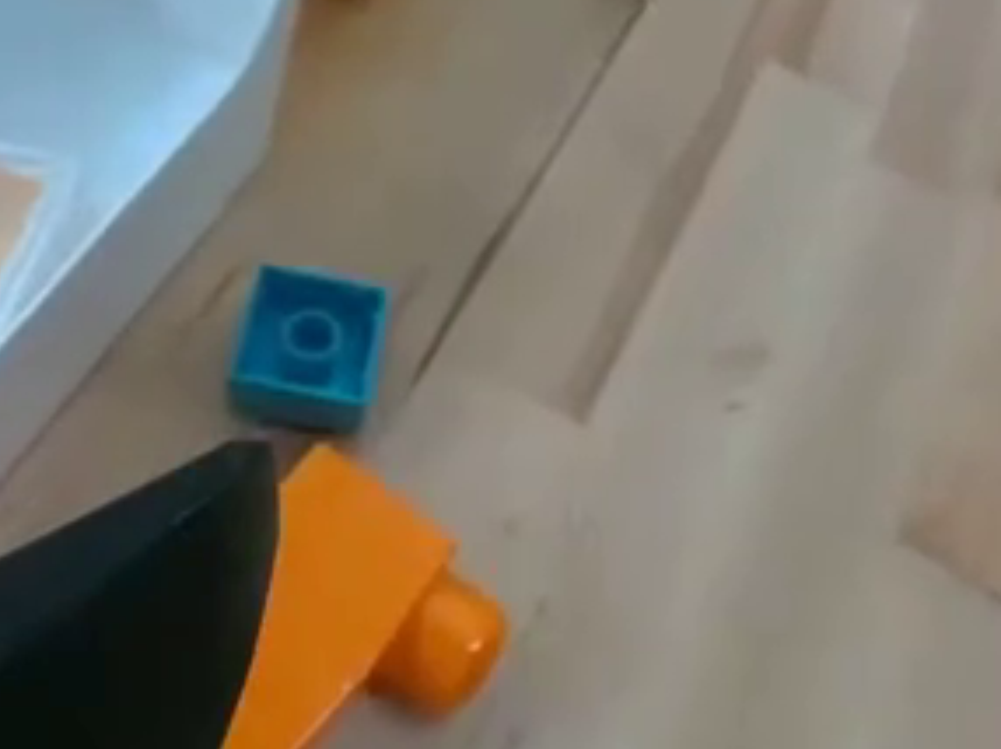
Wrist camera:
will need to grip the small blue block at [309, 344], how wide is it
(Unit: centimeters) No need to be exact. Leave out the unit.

3

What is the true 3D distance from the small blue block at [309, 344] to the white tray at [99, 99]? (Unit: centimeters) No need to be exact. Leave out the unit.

10

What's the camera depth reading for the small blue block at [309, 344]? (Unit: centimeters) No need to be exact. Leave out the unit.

27

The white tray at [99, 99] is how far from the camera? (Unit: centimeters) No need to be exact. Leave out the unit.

31

